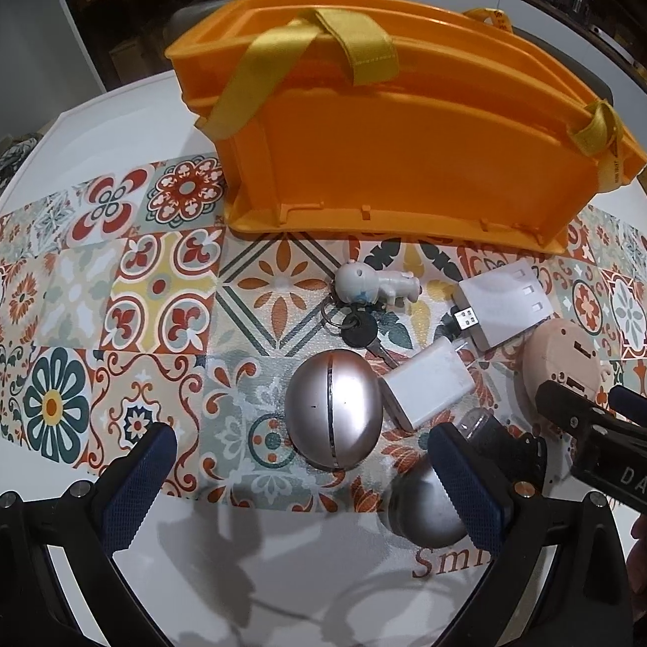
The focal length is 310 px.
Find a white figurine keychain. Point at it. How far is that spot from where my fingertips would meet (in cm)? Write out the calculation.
Where the fingertips would meet: at (301, 418), depth ≈ 13.1 cm
White figurine keychain: at (359, 284), depth ≈ 17.2 cm
Forward = object depth − fingertip depth = 17.2 − 13.1 = 4.1 cm
Right of the fingertips ≈ 3.3 cm
Down from the fingertips ≈ -6.6 cm
Straight-line distance = √(forward² + right² + down²) = √(4.1² + 3.3² + (-6.6)²) = 8.4 cm
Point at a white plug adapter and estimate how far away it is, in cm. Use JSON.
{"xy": [505, 297], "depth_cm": 17.5}
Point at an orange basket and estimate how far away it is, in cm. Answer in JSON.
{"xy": [475, 140], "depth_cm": 11.8}
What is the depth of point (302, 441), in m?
0.15
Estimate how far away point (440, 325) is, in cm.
18.8
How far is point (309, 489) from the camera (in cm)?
16.3
